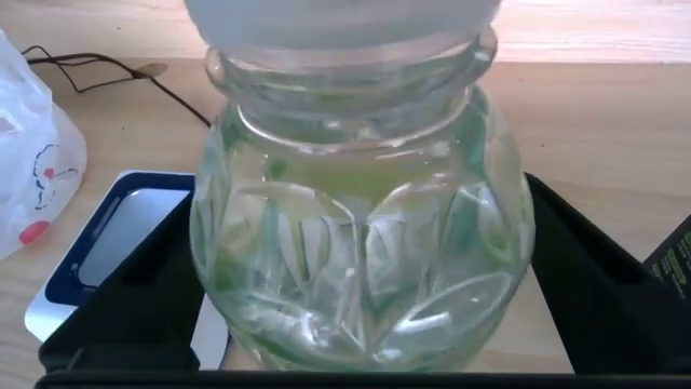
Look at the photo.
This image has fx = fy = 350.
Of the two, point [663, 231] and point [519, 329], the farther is point [663, 231].
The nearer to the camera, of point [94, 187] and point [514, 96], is point [94, 187].
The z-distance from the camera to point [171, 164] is 35.1 cm.
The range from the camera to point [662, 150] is 30.5 cm.
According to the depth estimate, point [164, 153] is 36.3 cm from the camera.
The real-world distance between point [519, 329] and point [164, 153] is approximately 34.9 cm.
